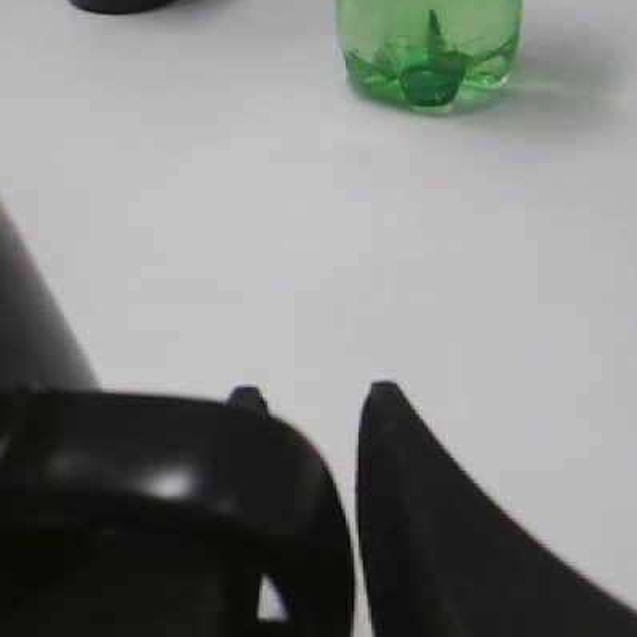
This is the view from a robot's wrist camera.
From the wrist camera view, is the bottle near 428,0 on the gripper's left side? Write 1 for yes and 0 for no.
0
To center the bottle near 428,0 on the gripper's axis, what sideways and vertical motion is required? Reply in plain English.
The alignment correction needed for the bottle near 428,0 in the gripper frame is 0.036 m to the right and 0.054 m up.
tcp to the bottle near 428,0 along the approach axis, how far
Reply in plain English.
Projected onto the approach axis, the distance from the fingertips to the bottle near 428,0 comes to 0.145 m.
